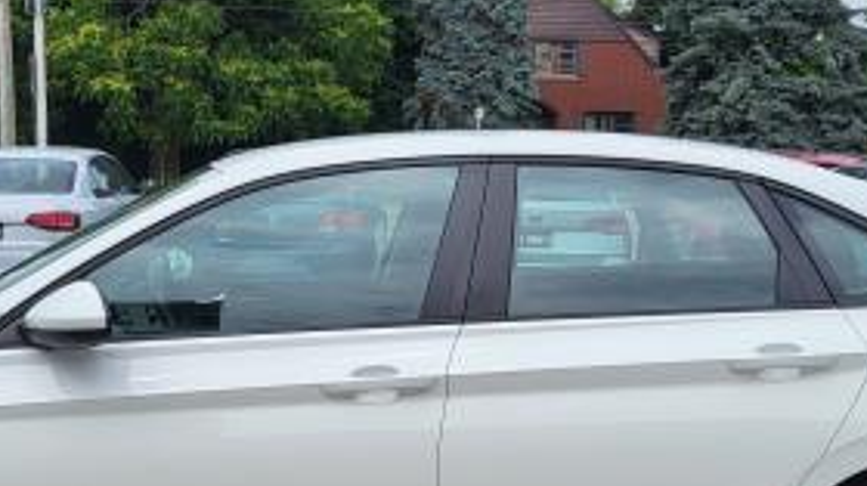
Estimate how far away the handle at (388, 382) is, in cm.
336.5
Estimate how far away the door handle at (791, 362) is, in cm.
335.1
